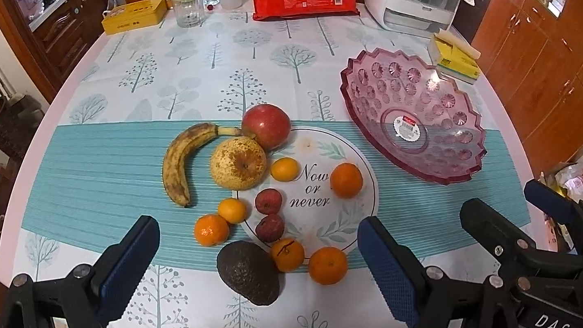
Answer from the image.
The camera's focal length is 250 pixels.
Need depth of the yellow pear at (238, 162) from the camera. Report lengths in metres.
0.297 metres
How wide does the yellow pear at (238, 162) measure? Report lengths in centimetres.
7.1 centimetres
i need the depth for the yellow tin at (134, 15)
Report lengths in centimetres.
56.8 centimetres
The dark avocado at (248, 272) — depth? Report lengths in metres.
0.228 metres
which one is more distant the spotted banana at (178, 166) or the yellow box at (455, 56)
the yellow box
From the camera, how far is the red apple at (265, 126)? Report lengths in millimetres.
324 millimetres
